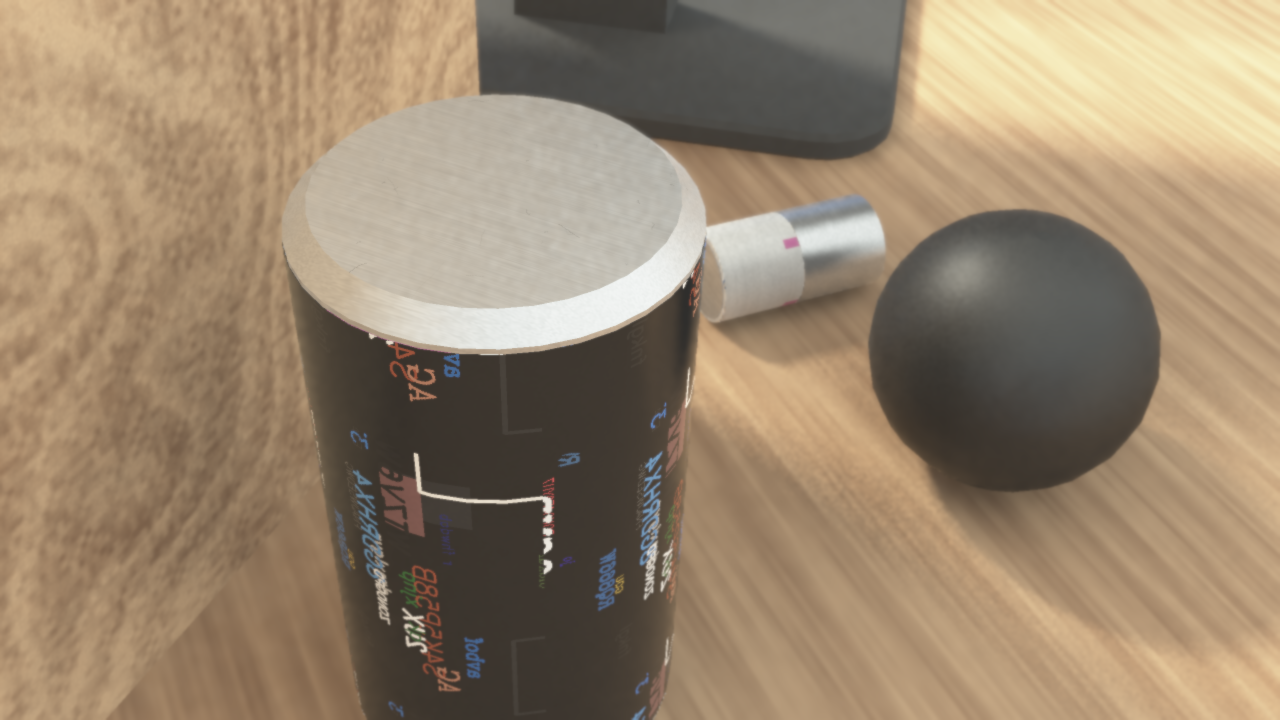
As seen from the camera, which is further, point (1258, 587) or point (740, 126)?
point (740, 126)

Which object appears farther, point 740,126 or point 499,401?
point 740,126

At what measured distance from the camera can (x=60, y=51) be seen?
215mm

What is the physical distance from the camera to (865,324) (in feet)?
1.266

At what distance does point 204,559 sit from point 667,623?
0.104 meters

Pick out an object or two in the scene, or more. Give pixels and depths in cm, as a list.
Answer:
- can [501,403]: 19.9 cm

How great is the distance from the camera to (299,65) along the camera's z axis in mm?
275

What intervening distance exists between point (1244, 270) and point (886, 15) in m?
0.163

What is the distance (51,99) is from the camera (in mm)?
217

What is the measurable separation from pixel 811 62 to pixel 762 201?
7.4cm

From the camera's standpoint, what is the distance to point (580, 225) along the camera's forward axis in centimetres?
20.8

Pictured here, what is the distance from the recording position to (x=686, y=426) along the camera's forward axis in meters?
0.235

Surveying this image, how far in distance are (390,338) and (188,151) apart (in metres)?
0.082

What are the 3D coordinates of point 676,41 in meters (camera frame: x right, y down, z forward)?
(0.013, -0.111, 0.484)

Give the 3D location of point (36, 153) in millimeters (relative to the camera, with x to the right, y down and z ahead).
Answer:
(-95, -32, 217)

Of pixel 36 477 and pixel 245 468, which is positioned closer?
pixel 36 477

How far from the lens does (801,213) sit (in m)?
0.380

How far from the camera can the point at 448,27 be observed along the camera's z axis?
1.068 feet
